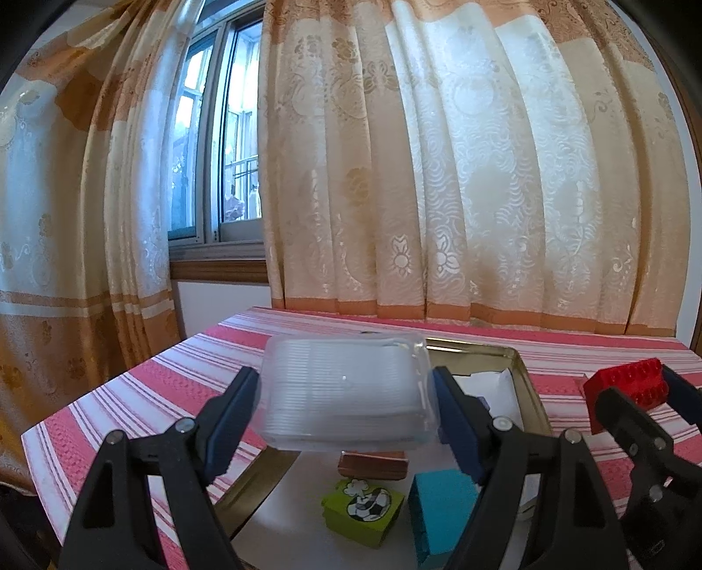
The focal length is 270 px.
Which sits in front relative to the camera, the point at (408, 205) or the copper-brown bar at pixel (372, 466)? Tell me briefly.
It's the copper-brown bar at pixel (372, 466).

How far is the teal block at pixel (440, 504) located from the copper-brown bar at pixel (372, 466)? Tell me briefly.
The distance is about 49 millimeters.

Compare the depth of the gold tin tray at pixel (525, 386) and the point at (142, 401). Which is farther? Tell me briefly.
The more distant is the point at (142, 401).

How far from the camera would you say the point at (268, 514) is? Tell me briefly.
Looks like 137 millimeters.

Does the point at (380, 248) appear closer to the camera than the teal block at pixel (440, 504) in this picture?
No

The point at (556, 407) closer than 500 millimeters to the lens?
Yes

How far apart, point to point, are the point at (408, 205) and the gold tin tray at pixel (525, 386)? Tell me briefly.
It's about 351 millimeters.

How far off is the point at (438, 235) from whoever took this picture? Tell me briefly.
Estimated at 439 millimeters.

